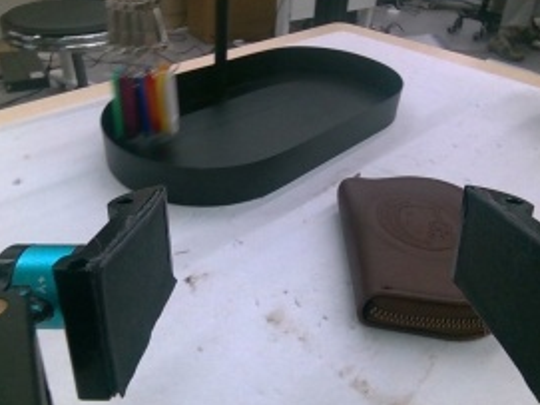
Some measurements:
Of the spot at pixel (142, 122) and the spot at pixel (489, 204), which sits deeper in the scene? the spot at pixel (142, 122)
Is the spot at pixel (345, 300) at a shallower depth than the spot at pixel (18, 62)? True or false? true
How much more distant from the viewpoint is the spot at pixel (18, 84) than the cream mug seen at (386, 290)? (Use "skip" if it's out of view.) skip
